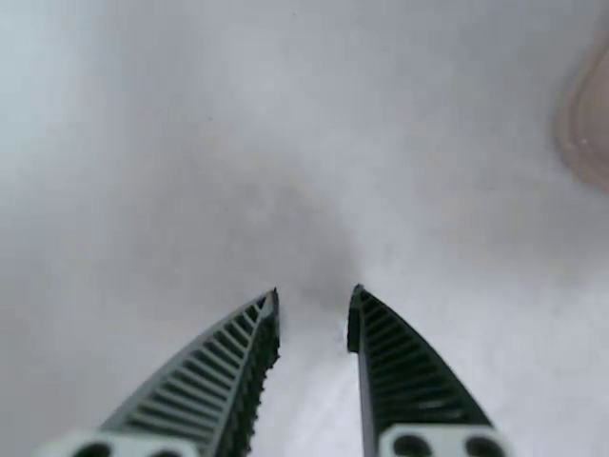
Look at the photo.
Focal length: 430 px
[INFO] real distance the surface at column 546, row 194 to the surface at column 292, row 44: 8.9 centimeters
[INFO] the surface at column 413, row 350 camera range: 9.6 centimeters
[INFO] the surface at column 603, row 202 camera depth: 12.6 centimeters
